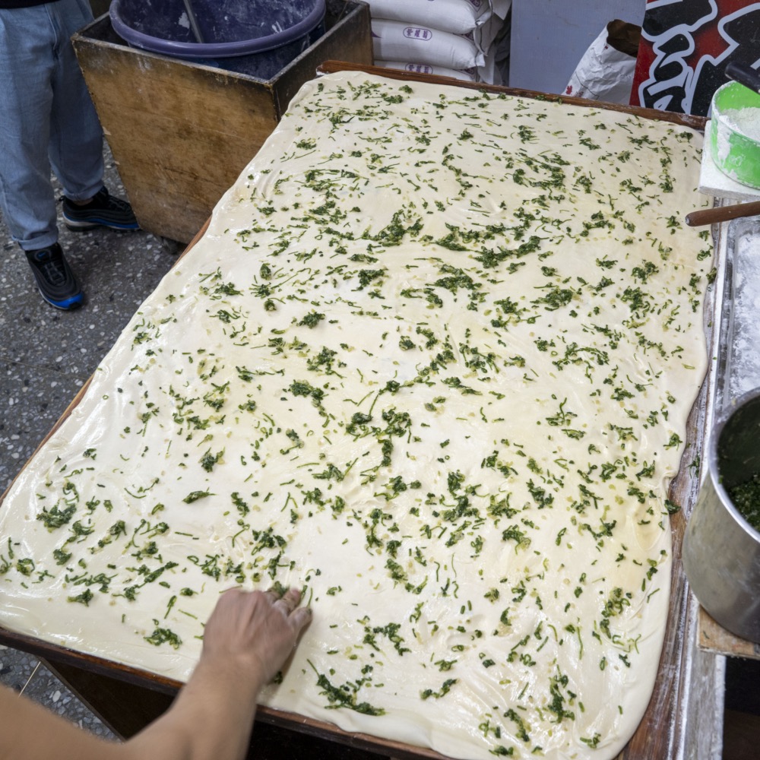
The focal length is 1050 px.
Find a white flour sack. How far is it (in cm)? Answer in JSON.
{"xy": [423, 45], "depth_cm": 345.6}
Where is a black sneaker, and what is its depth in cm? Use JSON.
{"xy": [99, 213], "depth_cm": 364.3}
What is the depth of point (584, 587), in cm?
215.6
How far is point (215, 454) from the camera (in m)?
2.322
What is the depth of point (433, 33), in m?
3.439
